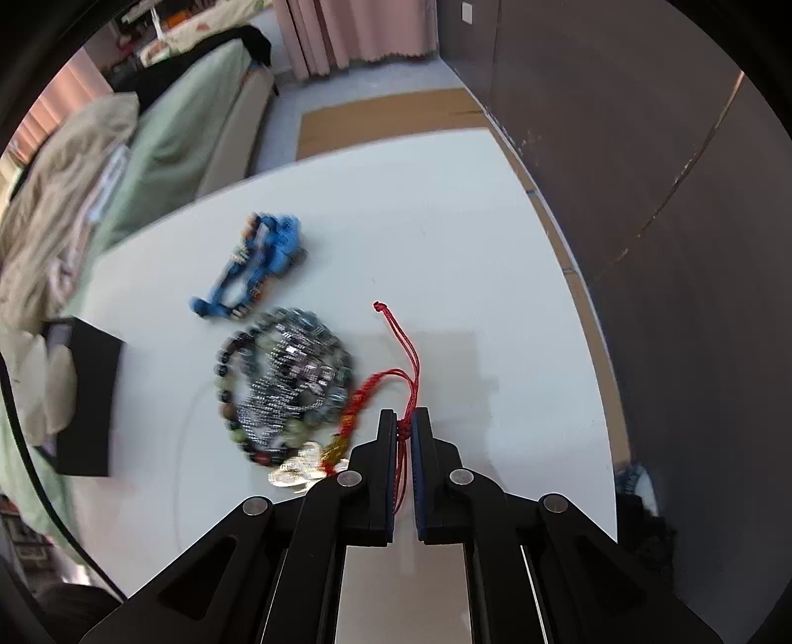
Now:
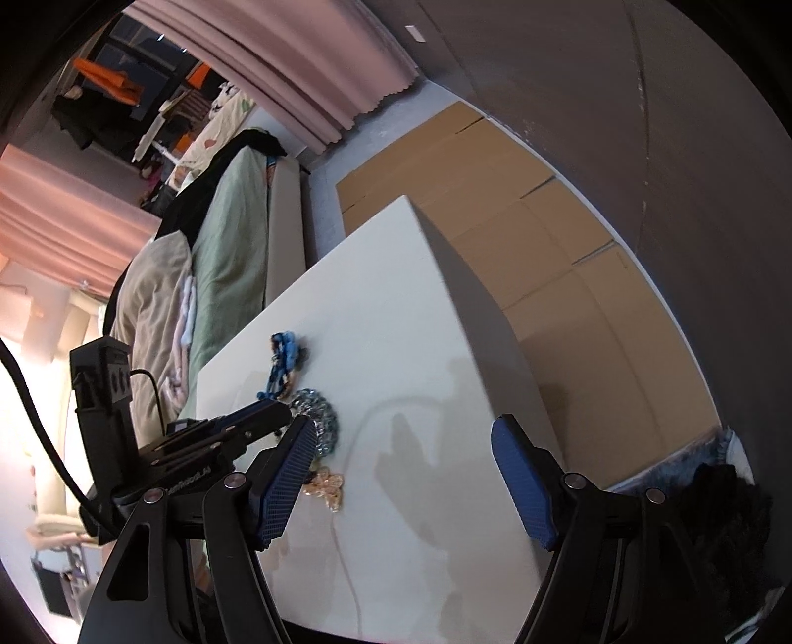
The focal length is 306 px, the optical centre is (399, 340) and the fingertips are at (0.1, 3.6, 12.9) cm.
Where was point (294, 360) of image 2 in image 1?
[288, 261]
